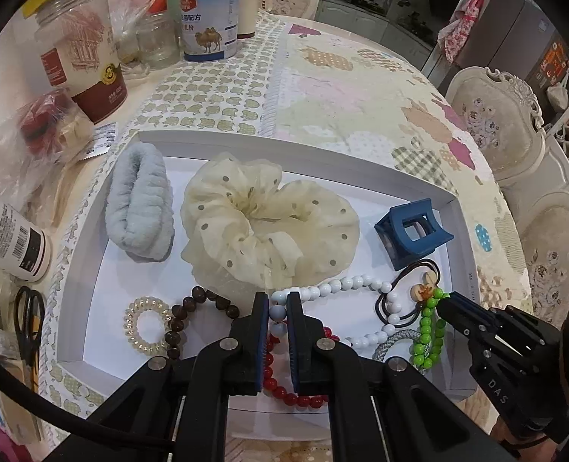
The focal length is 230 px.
Q: Find a white tray. Give the pixel, then the depth in cm.
A: (453, 228), 20.6 cm
Q: How much farther from the camera is the point at (93, 234) than the point at (244, 354)? Give it in cm.
A: roughly 5.8 cm
